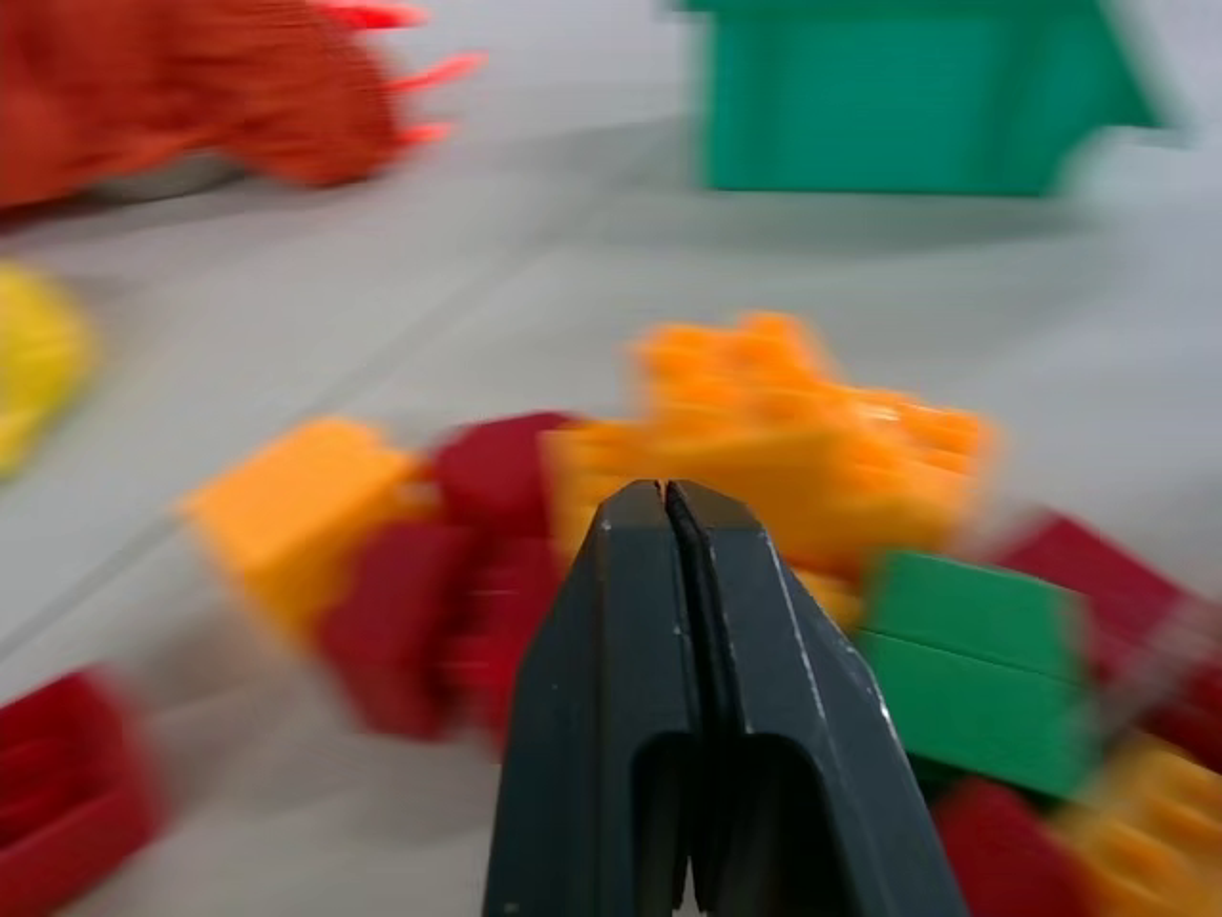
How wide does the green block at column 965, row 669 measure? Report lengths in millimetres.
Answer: About 37 mm, judging by the image.
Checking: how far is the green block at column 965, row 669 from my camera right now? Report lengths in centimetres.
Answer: About 11.8 cm from the camera.
